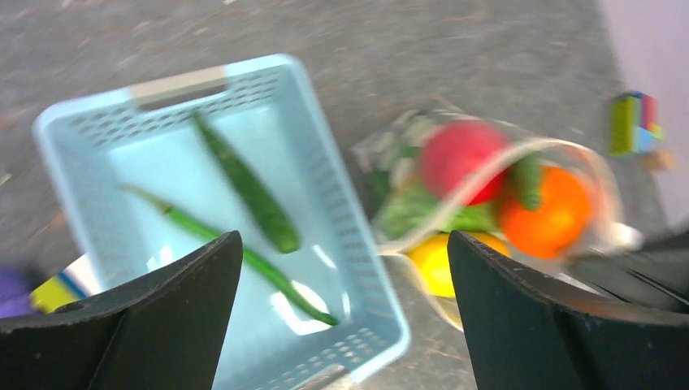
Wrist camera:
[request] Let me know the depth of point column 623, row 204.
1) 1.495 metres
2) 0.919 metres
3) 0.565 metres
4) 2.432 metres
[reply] 3
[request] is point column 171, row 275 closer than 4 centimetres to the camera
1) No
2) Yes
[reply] 1
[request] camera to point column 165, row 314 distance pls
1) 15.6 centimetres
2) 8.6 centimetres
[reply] 2
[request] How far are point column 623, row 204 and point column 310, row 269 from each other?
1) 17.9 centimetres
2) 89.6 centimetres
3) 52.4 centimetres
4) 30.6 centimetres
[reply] 3
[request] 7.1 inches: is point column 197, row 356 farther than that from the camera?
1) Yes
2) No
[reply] 2
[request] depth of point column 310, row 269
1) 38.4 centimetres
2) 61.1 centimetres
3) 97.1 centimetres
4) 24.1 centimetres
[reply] 1
